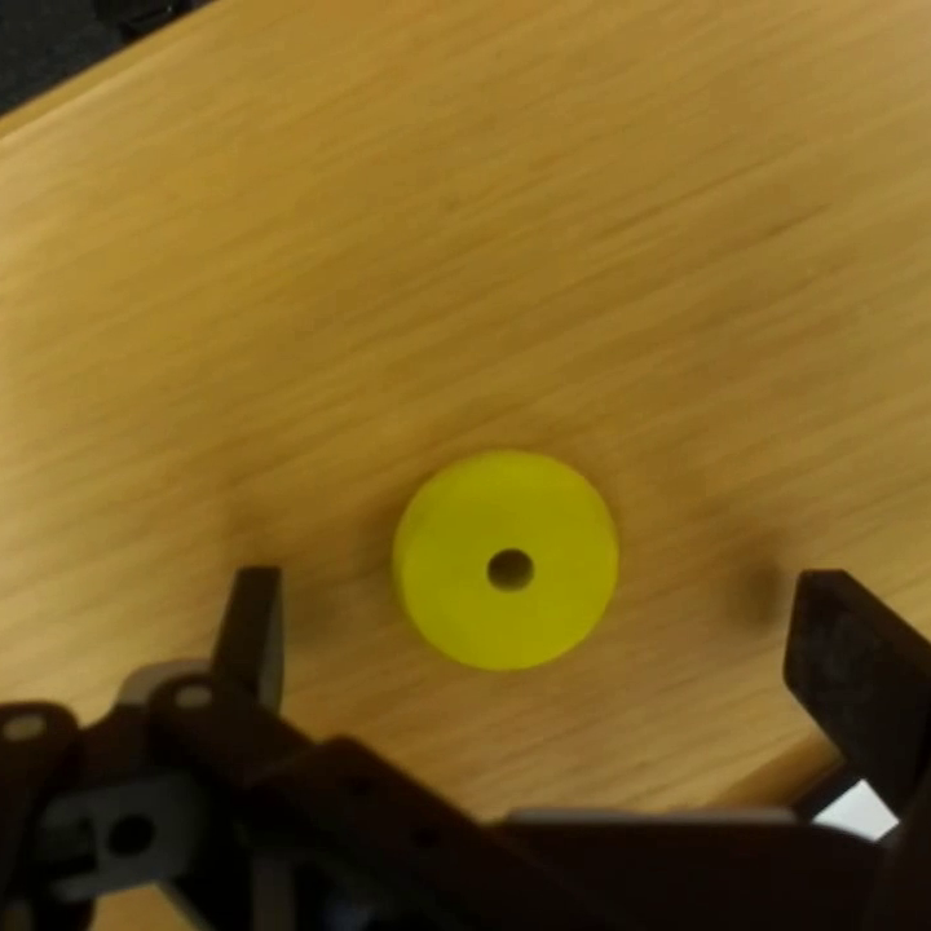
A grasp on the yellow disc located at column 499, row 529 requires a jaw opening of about 1.4 inches.
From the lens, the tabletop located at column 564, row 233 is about 5.8 inches away.
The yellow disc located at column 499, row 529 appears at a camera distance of 5.8 inches.
